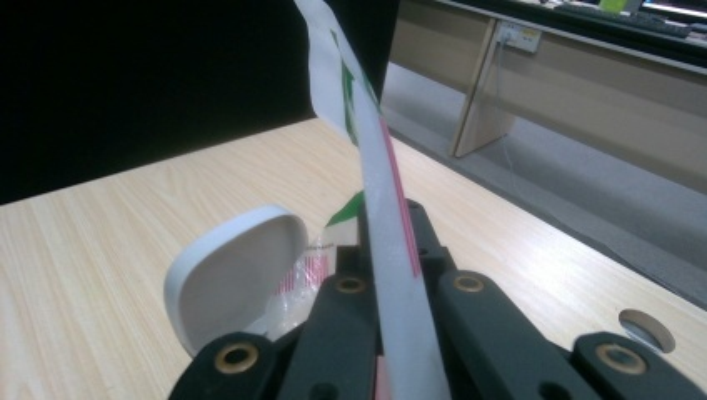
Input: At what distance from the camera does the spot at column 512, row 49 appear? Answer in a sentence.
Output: The camera is 1485 mm from the spot at column 512, row 49.
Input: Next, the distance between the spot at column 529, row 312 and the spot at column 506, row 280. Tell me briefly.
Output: roughly 42 mm
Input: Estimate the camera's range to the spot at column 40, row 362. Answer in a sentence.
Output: I'd estimate 276 mm.
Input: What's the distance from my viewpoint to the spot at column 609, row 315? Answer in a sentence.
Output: It's 379 mm away.
